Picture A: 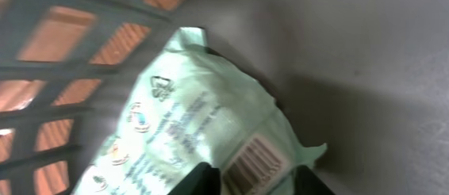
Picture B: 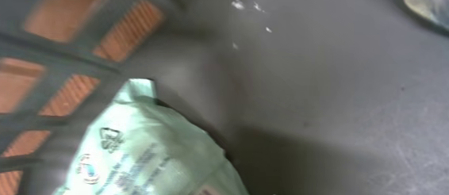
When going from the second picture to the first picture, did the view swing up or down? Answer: Down
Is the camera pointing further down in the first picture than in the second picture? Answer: Yes
